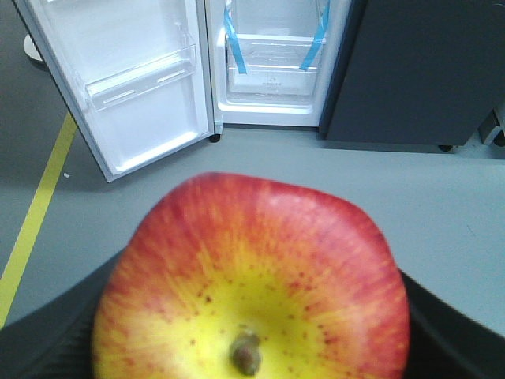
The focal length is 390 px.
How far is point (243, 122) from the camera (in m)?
1.377
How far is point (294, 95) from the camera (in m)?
1.333
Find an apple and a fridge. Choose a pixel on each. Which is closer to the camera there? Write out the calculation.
Apple: at (248, 276), depth: about 8.4 cm
Fridge: at (151, 74), depth: about 94.7 cm
Depths: 8.4 < 94.7
Closer: apple
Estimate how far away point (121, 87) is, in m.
0.920
